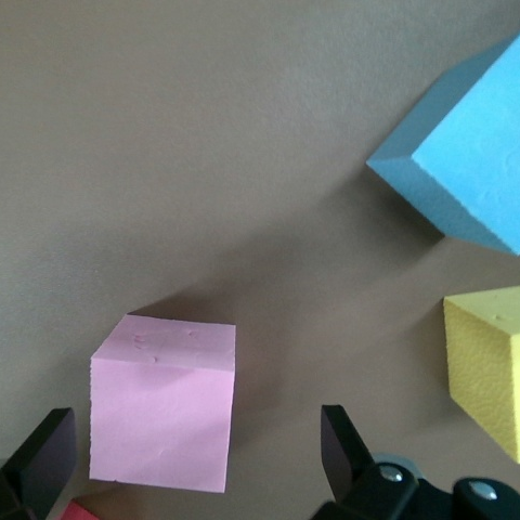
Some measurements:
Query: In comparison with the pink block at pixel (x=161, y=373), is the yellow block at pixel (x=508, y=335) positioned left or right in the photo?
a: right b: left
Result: a
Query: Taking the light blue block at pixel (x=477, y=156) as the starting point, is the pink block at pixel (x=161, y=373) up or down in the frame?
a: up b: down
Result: b
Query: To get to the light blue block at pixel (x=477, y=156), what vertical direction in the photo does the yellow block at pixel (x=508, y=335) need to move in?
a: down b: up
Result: b
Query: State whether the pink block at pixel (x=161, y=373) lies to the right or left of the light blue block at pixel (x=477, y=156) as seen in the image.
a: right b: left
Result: b
